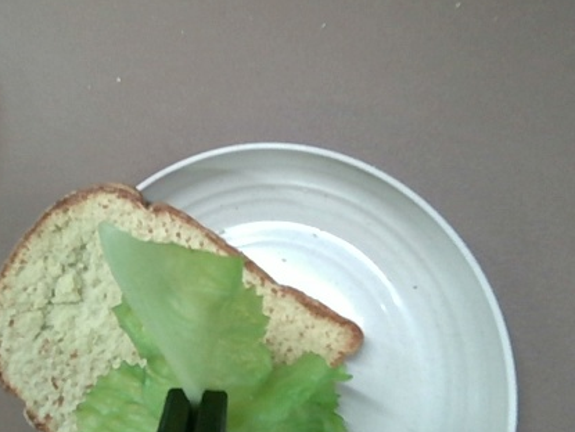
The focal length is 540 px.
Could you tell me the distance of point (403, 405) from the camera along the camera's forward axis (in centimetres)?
22.4

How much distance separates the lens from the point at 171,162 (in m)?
0.27

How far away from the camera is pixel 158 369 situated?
0.14 metres

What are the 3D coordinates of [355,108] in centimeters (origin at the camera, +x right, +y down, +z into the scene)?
(3.2, -5.2, 26.5)

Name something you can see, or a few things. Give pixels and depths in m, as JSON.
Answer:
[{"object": "plate", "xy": [412, 312], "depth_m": 0.231}, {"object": "ruffled green lettuce leaf", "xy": [191, 312], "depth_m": 0.135}]

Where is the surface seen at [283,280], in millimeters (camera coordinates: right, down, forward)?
(-2, 29, 244)

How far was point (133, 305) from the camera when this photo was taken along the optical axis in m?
0.13

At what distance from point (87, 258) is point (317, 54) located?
0.494ft

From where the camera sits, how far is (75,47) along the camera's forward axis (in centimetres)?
30.3

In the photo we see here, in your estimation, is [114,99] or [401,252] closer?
[401,252]

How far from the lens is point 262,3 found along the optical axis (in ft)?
0.94

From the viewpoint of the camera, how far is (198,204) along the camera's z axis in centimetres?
25.2

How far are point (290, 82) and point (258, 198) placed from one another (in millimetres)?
66

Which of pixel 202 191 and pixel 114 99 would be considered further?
pixel 114 99

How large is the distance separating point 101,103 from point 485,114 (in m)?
0.20

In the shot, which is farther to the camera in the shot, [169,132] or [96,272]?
[169,132]

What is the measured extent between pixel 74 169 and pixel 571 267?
0.24 m

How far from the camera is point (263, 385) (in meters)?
0.15
